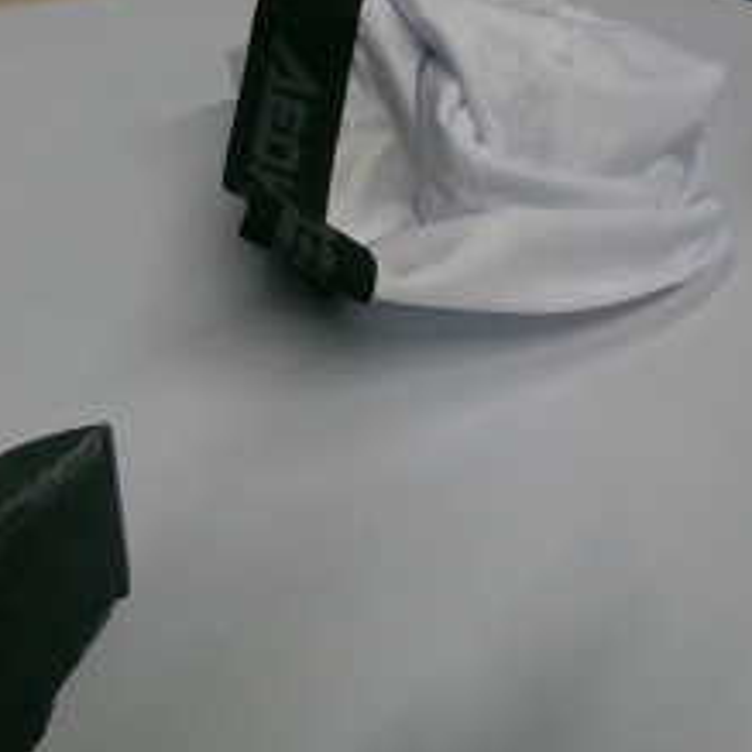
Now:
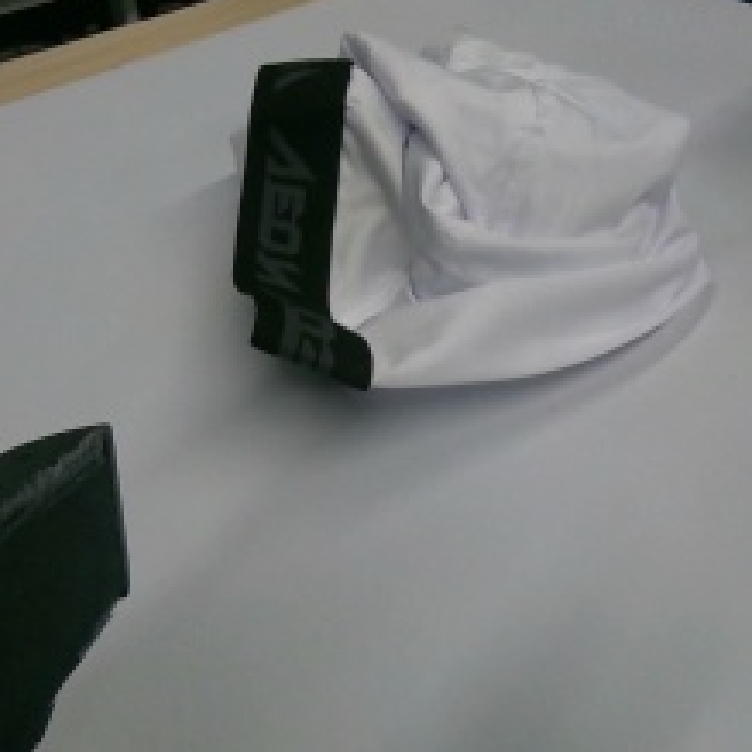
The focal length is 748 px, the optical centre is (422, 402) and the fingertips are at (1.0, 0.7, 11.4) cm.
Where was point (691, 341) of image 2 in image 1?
[710, 304]
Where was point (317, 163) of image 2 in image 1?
[323, 77]
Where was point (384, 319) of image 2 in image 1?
[386, 241]
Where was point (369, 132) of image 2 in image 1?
[382, 50]
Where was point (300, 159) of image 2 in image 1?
[304, 72]
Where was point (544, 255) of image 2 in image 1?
[565, 191]
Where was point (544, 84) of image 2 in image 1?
[573, 19]
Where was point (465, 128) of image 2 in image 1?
[488, 51]
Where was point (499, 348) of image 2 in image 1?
[512, 279]
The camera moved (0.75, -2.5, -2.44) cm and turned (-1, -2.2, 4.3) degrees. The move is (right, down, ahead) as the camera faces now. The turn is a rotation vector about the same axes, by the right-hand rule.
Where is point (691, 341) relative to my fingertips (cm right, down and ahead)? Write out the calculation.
Same point in image 1: (710, 304)
Lens distortion: small
Corrected for the turn = (710, 304) rotated by (1, 2.2, -4.3) degrees = (735, 266)
Parallax in y = 266 - 341 = -75 px
Pixels from centre = 266 - 402 = -136 px
Depth = (focal length · move down - pixels from centre · move ahead) / parallax = (748 · (-2.5) - (-136) · (-2.44)) / (-75) = (-1870 - 331.84) / (-75) = -2201.84 / (-75) = 29.4 cm
Right of the camera = (x - centre x) · depth / focal length = (691 - 422) · 29.4 / 748 = 10.6 cm
Down from the camera = (y - centre y) · depth / focal length = (341 - 402) · 29.4 / 748 = -2.4 cm
From the fingertips = (right, down, depth) - fingertips = (10.6, -2.4, 29.4) - (1.0, 0.7, 11.4) = (9.6, -3.1, 18.0) cm
Between the fingers? no
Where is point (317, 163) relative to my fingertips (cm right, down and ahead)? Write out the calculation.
Same point in image 1: (323, 77)
Lens distortion: small
Corrected for the turn = (323, 77) rotated by (1, 2.2, -4.3) degrees = (327, 70)
Parallax in y = 70 - 163 = -93 px
Pixels from centre = 70 - 402 = -332 px
Depth = (focal length · move down - pixels from centre · move ahead) / parallax = (748 · (-2.5) - (-332) · (-2.44)) / (-93) = (-1870 - 810.08) / (-93) = -2680.08 / (-93) = 28.8 cm
Right of the camera = (x - centre x) · depth / focal length = (317 - 422) · 28.8 / 748 = -4.0 cm
Down from the camera = (y - centre y) · depth / focal length = (163 - 402) · 28.8 / 748 = -9.2 cm
From the fingertips = (right, down, depth) - fingertips = (-4.0, -9.2, 28.8) - (1.0, 0.7, 11.4) = (-5.0, -9.9, 17.4) cm
Between the fingers? no
